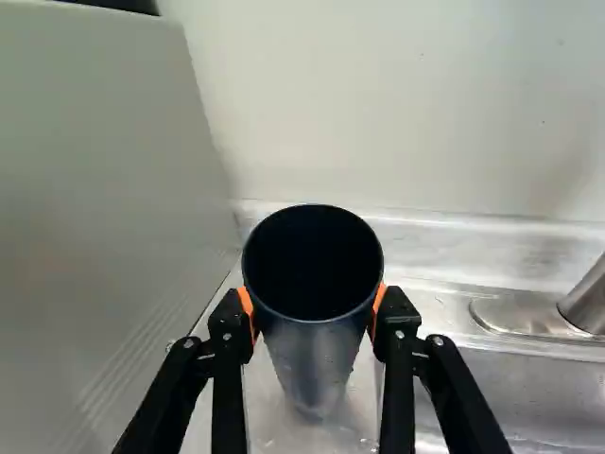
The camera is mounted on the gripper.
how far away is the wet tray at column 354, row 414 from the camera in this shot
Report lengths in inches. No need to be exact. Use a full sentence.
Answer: Seen from the camera, the wet tray at column 354, row 414 lies at a depth of 9 in.
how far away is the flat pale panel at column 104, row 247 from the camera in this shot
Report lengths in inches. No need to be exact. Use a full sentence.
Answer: Seen from the camera, the flat pale panel at column 104, row 247 lies at a depth of 7 in.
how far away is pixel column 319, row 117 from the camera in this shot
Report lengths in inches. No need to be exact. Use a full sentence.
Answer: Seen from the camera, pixel column 319, row 117 lies at a depth of 12 in.
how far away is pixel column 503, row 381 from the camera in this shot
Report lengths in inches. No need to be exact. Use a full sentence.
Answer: Seen from the camera, pixel column 503, row 381 lies at a depth of 12 in.
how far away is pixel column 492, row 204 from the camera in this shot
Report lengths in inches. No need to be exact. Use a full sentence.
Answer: Seen from the camera, pixel column 492, row 204 lies at a depth of 13 in.
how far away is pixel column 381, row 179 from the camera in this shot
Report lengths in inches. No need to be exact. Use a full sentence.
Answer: Seen from the camera, pixel column 381, row 179 lies at a depth of 13 in.
